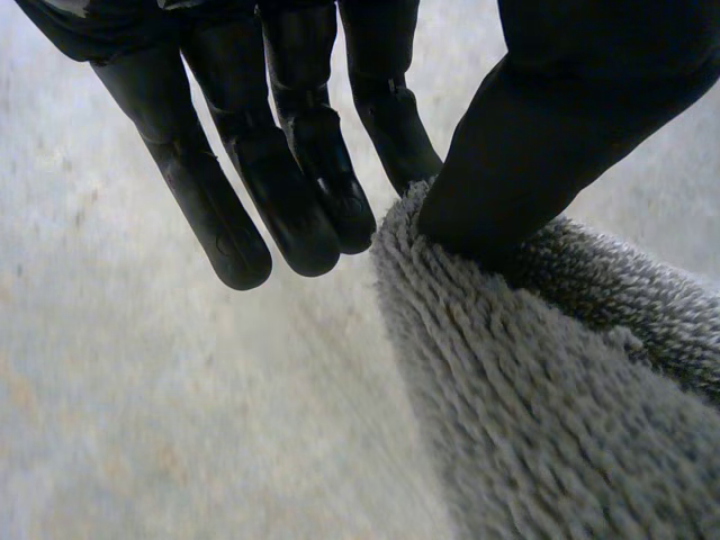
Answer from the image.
(1) Please verify whether the lens is less than 40 centimetres from the spot at pixel 87,329.
Solution: Nope
(2) Camera distance of the spot at pixel 372,306? No need to be exact.
Solution: 70 centimetres
(3) What distance is the spot at pixel 28,47 from the camera at? No need to be exact.
Solution: 70 centimetres
(4) Report the depth value at the spot at pixel 100,368. No need to be exact.
Solution: 60 centimetres
(5) The spot at pixel 405,422 — depth? No need to be exact.
Solution: 66 centimetres
(6) Compute the depth of the spot at pixel 269,321 in camera coordinates. No need to be exact.
Solution: 66 centimetres
(7) the spot at pixel 317,401 further than 30 centimetres from cam
Solution: Yep
